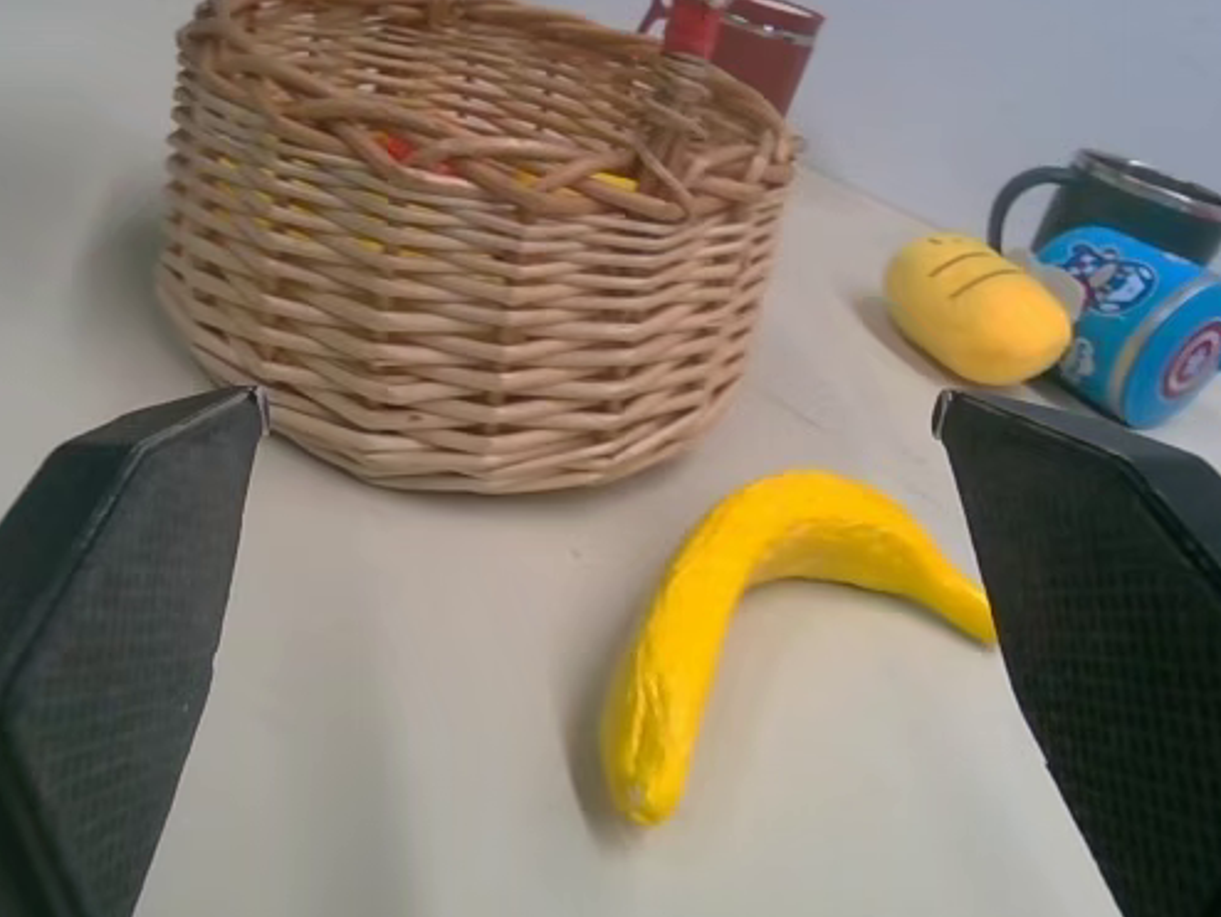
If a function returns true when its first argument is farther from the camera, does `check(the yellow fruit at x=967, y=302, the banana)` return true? Yes.
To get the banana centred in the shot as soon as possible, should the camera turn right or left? Right.
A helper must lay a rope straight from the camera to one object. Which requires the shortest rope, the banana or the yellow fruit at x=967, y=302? The banana.
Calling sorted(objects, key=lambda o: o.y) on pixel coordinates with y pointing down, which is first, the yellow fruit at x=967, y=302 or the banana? The yellow fruit.
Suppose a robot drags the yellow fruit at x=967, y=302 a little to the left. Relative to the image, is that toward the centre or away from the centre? Toward the centre.
